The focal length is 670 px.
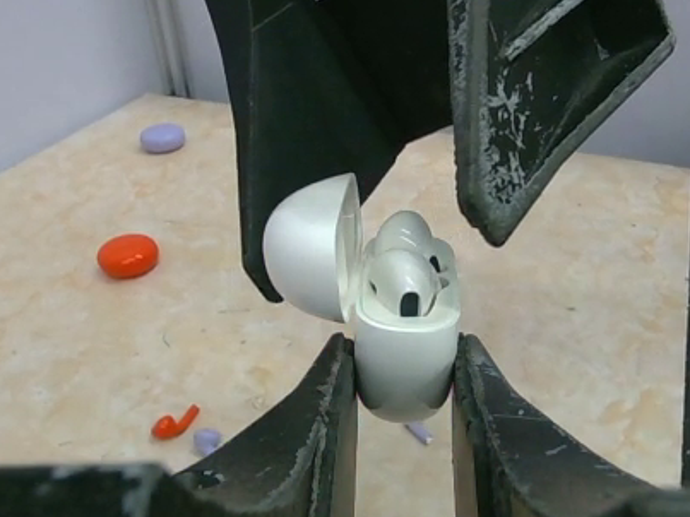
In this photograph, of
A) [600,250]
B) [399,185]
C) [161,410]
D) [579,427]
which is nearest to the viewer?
[579,427]

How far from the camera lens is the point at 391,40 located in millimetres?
188

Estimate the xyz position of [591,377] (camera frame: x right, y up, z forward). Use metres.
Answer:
(0.168, -0.081, 0.442)

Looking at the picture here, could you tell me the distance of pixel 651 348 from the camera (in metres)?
0.46

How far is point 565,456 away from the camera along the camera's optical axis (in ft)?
0.26

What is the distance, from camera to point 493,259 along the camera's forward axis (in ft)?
1.85

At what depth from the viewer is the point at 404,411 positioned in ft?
0.42

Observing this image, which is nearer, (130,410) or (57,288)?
(130,410)

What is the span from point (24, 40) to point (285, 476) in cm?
80.7

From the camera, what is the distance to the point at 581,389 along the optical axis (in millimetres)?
434

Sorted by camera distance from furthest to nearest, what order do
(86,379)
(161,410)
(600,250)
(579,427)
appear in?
(600,250), (86,379), (161,410), (579,427)

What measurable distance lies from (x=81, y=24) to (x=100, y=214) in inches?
11.44

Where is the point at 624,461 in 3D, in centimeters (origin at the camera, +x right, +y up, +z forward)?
(16.6, -12.1, 38.3)

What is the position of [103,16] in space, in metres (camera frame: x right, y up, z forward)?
(-0.295, 0.298, 0.851)

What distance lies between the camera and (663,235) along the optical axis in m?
0.58

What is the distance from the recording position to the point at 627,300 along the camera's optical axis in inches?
20.00

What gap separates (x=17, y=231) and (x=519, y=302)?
18.32 inches

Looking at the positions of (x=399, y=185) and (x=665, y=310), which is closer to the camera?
(x=665, y=310)

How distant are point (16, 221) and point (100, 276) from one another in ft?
0.49

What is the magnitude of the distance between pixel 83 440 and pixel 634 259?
17.41 inches

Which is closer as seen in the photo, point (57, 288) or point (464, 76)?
point (464, 76)

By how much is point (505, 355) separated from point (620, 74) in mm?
343

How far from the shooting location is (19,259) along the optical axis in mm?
610
